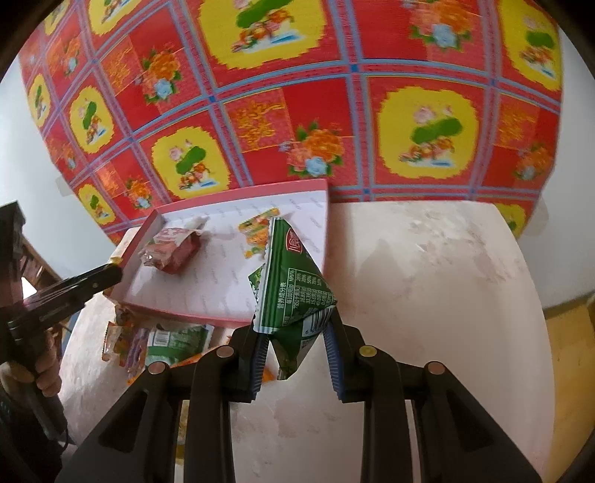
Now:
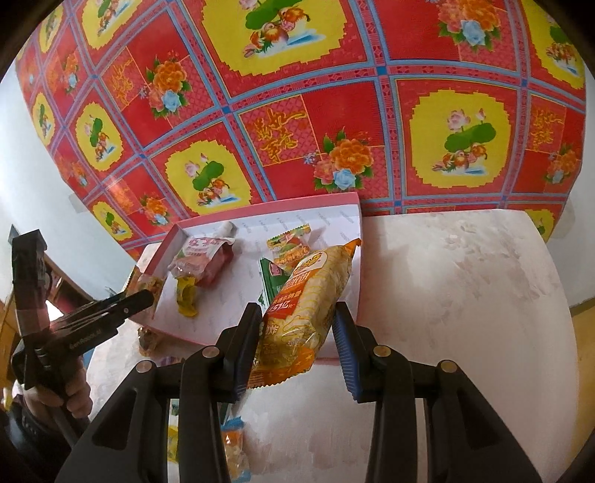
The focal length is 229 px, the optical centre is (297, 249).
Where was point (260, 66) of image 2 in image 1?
[245, 61]
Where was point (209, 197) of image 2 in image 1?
[190, 181]
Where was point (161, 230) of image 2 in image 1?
[142, 213]
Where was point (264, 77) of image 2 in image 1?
[249, 70]
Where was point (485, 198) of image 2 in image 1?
[452, 190]
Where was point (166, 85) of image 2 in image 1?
[159, 73]
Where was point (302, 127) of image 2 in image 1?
[279, 117]
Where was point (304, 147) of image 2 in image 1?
[280, 135]
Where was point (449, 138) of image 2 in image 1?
[415, 131]
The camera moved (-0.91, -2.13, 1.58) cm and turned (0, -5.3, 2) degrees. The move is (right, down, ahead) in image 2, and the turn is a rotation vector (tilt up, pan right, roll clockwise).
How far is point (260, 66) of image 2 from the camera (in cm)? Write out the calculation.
Same point in image 1: (245, 61)
Lens distortion: too large to triangulate
Depth by eye ≈ 15.1 cm
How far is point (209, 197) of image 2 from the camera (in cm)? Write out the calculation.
Same point in image 1: (190, 181)
Lens distortion: too large to triangulate
Depth by eye ≈ 28.5 cm
